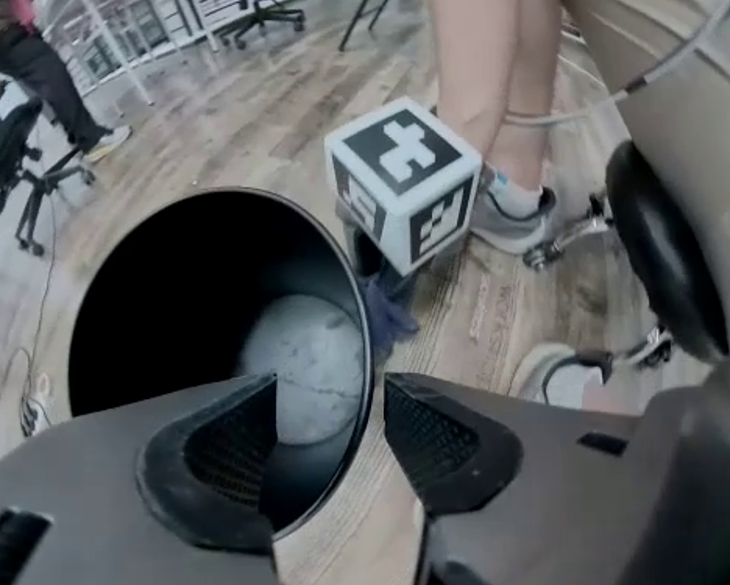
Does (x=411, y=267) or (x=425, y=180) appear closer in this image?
(x=425, y=180)

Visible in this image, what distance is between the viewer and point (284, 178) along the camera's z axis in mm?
466

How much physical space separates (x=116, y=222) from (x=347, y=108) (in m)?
0.792

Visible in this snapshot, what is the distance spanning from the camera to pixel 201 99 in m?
0.669

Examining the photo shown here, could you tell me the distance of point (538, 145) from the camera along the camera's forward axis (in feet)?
0.795

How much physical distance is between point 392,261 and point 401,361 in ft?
0.719

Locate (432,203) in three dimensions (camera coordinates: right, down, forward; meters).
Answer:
(0.036, -0.046, 0.116)

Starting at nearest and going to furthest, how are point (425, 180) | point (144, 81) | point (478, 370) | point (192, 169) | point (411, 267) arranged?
point (425, 180)
point (411, 267)
point (478, 370)
point (192, 169)
point (144, 81)

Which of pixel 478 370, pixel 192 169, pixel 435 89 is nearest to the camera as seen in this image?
pixel 478 370

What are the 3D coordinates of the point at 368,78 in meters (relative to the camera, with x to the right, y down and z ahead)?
(0.035, -0.716, 0.609)

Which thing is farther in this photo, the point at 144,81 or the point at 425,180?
the point at 144,81

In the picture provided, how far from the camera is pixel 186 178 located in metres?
0.494

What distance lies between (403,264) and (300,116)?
0.663m

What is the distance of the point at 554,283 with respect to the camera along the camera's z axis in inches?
14.41

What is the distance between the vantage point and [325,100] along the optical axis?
57.1 cm

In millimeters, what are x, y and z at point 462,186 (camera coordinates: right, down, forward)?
(56, -58, 120)

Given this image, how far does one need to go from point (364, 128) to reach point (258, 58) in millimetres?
1380

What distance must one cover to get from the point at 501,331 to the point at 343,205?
31.5 cm

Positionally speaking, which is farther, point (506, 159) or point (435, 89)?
point (435, 89)

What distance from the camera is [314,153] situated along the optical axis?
488 millimetres

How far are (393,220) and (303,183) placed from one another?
0.422m

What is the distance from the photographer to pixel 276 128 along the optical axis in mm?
536

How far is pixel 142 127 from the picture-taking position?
2.159ft
